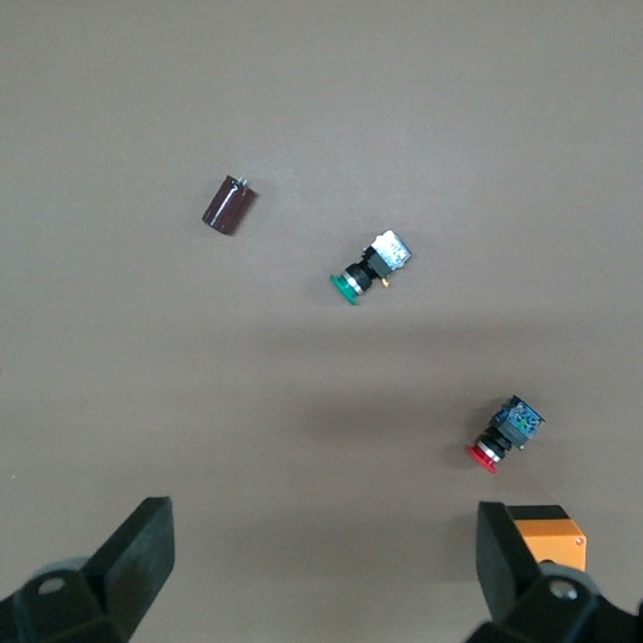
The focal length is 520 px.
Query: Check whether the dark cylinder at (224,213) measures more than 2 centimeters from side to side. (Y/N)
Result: Y
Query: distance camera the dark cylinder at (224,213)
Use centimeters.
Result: 50.0
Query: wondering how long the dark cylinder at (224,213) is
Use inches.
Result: 2.2
